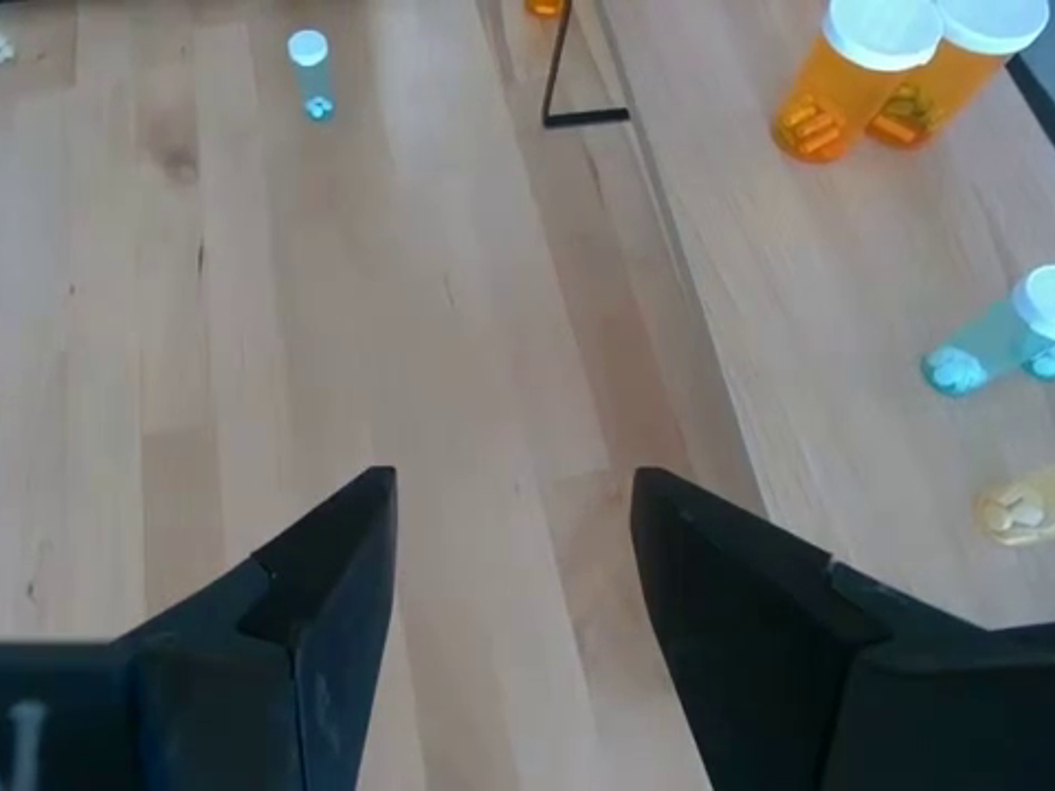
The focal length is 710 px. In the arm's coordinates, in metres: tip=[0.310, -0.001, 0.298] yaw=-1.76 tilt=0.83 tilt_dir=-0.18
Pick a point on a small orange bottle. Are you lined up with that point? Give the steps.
Small orange bottle: pixel (878, 40)
Spot straight below the gripper: (467, 681)
Gap right in the picture ≈ 0.171 m
Gap up in the picture ≈ 0.231 m
Picture right, in the arm's axes = (cos(yaw), sin(yaw)) = (cos(-1.76), sin(-1.76)) = (-0.188, -0.982)
Picture up, in the arm's axes = (-sin(yaw), cos(yaw)) = (0.982, -0.188)
Move = gap right × picture right + gap up × picture up = 0.171 × (-0.188, -0.982) + 0.231 × (0.982, -0.188) = (0.195, -0.211) m
Goal = tip + move = (0.310, -0.001) + (0.195, -0.211) = (0.505, -0.212) m
Distance to move = √(0.195² + (-0.211)²) = 0.287 m
Lined up (within 0.02 m)? 0.287 ≥ 0.02, so no
